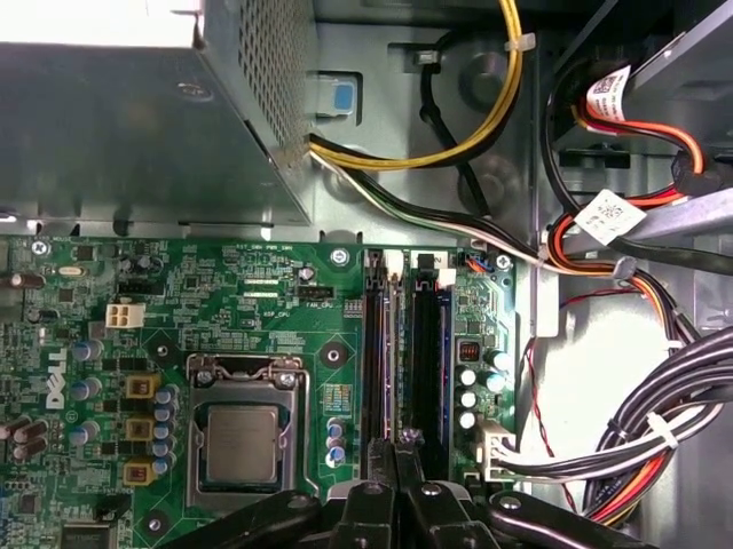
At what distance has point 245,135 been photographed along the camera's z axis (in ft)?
0.31

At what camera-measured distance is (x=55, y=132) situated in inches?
3.73

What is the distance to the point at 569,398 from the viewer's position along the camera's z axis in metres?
0.22

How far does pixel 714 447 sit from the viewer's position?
219mm

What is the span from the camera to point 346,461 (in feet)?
0.65

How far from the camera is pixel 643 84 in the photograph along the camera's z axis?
5.66 inches

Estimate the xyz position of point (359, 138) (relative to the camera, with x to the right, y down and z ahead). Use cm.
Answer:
(-0.3, -6.8, 21.6)

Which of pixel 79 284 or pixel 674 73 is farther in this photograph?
pixel 79 284

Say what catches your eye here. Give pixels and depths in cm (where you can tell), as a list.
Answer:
- green motherboard (288, 287): 20.2 cm
- bundled cables (641, 447)

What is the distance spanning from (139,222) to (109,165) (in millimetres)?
96

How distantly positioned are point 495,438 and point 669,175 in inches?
5.89

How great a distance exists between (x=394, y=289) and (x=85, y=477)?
6.22 inches

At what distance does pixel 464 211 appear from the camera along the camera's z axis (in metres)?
0.21

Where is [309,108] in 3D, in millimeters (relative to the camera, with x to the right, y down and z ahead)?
(-23, -72, 190)

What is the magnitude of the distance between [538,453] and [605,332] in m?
0.07

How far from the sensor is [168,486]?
196 millimetres

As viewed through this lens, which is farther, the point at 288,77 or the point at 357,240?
the point at 357,240

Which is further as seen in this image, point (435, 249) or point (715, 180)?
point (435, 249)
